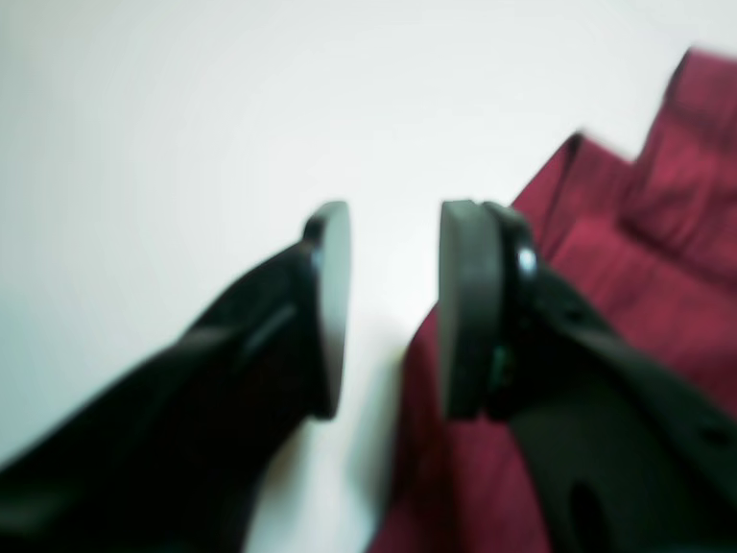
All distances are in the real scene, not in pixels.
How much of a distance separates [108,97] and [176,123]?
0.106 feet

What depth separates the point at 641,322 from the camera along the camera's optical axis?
158mm

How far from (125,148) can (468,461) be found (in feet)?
0.536

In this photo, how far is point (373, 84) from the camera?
20.4cm

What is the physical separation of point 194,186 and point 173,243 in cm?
2.3

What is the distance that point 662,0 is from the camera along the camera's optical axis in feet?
0.699

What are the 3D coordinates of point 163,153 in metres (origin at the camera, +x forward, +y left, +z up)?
(0.197, 0.075, 0.046)

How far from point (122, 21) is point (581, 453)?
0.246 m

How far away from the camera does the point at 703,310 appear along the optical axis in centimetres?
15.7

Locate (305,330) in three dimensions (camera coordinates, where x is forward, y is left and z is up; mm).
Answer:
(93, 11, -9)

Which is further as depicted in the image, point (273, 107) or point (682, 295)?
point (273, 107)

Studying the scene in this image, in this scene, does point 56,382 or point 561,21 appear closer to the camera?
point 56,382

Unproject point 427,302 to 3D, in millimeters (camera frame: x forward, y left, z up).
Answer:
(163, -19, -8)

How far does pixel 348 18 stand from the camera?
0.220 metres

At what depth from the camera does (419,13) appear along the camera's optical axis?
0.721ft

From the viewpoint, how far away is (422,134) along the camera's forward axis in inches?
7.56

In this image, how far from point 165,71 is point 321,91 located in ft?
0.214

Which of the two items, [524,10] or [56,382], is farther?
[524,10]

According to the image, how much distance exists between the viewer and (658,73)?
19.6 centimetres

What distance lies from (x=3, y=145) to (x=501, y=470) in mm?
211

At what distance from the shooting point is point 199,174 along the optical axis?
19.1 cm
